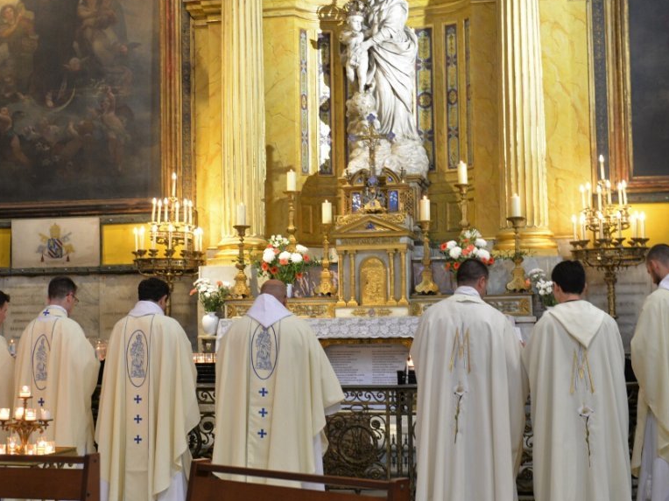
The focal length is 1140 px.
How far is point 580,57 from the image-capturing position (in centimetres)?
1412

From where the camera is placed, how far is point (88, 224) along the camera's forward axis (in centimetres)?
1494

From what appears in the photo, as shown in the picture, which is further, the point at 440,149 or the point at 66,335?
the point at 440,149

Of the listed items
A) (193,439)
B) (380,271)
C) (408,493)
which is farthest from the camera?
(380,271)

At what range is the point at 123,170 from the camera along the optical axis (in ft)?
49.0

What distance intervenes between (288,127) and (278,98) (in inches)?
16.1

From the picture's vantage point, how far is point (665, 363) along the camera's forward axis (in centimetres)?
781

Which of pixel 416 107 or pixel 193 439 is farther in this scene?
pixel 416 107

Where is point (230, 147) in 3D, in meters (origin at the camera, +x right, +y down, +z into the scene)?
(-1.28, -1.27, 14.02)

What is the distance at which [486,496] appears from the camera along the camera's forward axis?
7298mm

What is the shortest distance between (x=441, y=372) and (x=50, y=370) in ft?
9.77

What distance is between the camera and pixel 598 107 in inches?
553

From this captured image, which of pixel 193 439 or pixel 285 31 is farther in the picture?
pixel 285 31

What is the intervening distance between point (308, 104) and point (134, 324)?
7.20 m

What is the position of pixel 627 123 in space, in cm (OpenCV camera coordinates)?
(355, -154, 1397)

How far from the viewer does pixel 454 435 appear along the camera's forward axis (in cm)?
742

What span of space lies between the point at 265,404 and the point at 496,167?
7093mm

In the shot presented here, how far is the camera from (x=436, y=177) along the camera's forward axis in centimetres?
1478

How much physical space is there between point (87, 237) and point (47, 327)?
656 cm

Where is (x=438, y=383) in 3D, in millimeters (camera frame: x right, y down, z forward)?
(676, 868, 7515)

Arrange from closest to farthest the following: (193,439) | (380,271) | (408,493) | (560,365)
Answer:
(408,493)
(560,365)
(193,439)
(380,271)

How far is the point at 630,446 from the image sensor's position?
9.05 metres

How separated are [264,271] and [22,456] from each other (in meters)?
7.58
